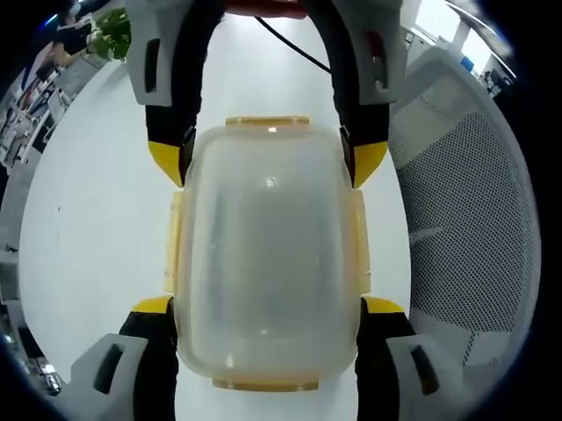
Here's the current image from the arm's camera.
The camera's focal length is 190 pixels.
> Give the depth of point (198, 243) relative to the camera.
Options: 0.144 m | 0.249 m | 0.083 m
0.144 m
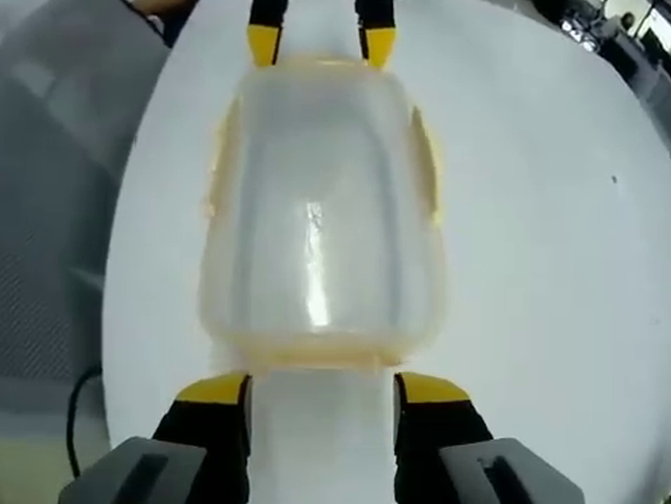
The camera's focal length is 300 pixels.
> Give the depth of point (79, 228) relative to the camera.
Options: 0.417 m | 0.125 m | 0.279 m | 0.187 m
0.187 m
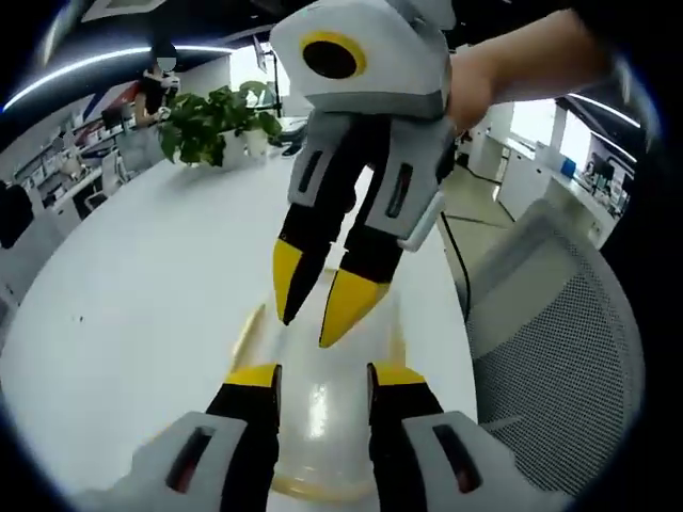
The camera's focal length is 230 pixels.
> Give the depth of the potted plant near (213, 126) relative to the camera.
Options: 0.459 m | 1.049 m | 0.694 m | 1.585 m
0.459 m
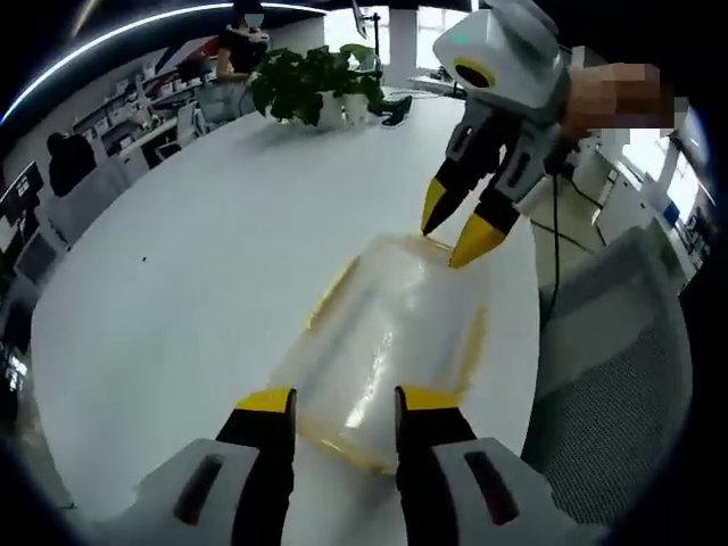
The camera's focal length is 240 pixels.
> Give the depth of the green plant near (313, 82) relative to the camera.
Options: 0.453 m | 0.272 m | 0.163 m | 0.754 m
0.453 m
